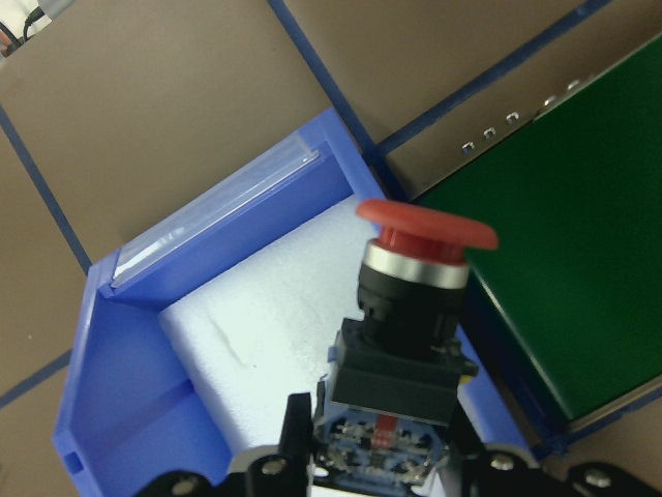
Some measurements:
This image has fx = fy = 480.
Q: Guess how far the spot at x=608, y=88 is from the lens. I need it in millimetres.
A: 252 millimetres.
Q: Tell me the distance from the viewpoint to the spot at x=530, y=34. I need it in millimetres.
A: 324 millimetres.
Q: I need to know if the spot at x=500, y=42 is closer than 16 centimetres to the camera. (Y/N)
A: N.
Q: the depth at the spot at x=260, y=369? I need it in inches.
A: 13.0 inches.
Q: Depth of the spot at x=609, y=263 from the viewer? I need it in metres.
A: 0.253 metres.
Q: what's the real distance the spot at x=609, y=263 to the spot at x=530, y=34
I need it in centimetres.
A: 16.9 centimetres.
